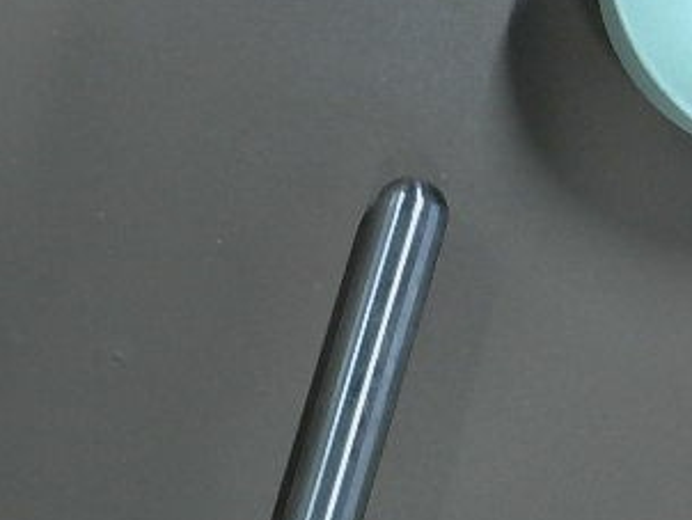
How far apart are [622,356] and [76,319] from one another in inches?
7.15

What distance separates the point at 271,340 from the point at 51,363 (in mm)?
72

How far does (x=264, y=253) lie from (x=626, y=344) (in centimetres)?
12.5

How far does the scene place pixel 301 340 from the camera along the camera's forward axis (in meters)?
0.351

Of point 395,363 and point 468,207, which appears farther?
point 468,207

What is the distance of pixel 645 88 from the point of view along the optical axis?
323mm

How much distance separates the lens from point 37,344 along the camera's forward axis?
1.128ft

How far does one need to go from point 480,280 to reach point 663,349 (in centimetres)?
6.6

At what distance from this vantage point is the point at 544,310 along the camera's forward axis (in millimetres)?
359

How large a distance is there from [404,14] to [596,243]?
0.332ft

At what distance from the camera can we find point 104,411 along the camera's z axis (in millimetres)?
345

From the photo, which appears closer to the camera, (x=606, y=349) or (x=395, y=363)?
(x=395, y=363)

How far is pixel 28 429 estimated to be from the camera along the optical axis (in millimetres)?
342

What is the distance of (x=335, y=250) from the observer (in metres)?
0.354

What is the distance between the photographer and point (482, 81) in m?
0.360

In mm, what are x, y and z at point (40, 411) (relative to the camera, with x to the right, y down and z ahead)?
(-100, 49, 343)

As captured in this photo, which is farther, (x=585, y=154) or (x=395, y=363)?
(x=585, y=154)

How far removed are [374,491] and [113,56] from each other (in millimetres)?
169

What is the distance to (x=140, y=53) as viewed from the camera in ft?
1.150

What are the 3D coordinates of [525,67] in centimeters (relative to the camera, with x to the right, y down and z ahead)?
(6.1, -6.6, 36.2)

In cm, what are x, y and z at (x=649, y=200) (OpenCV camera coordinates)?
(10.2, -2.0, 36.4)
